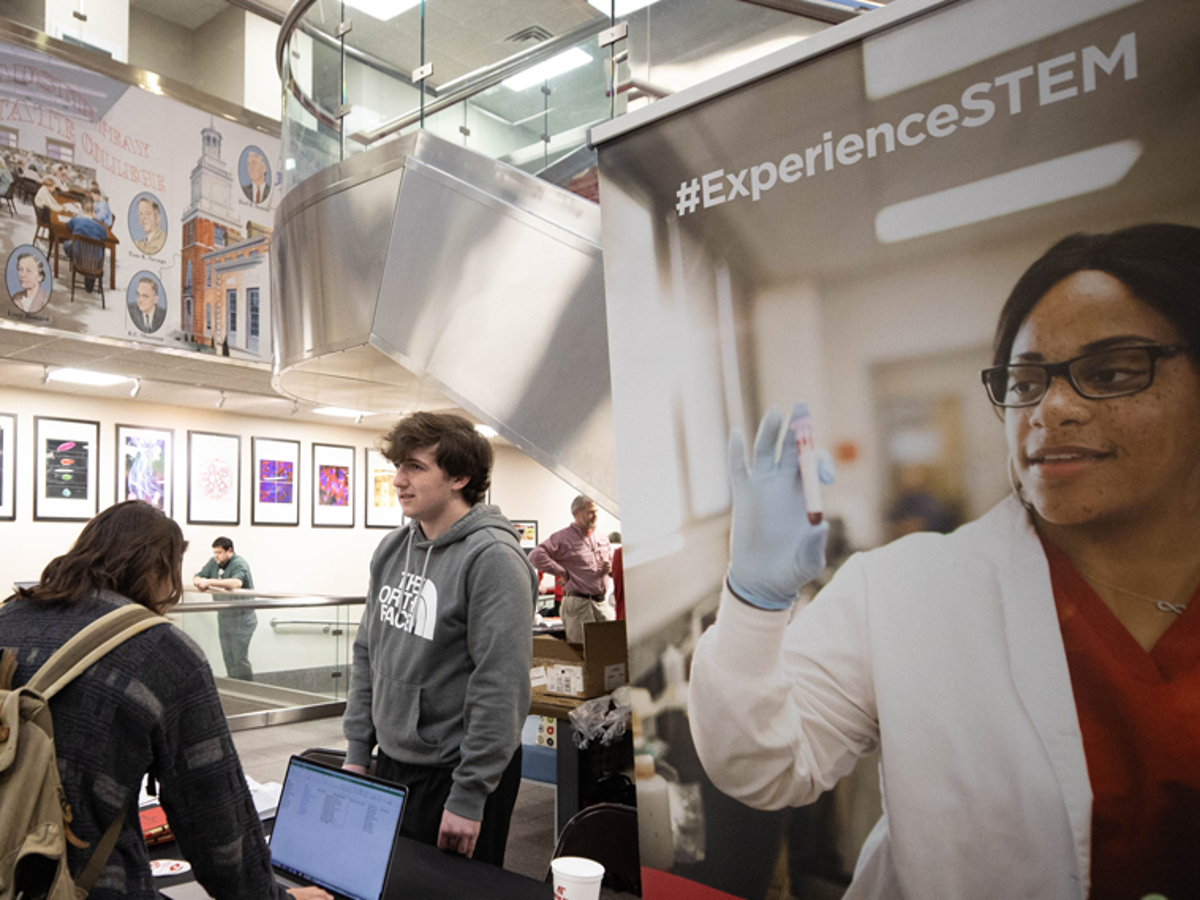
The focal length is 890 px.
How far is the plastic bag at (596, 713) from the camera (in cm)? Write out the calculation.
Edges: (572, 731), (631, 707)
Actual size ≈ 27.2 cm
Size in pixels = √((631 - 572)² + (731 - 707)²) = 64 px
Depth = focal length × actual size / size in pixels = 890 × 27.2 / 64 = 378.2 cm
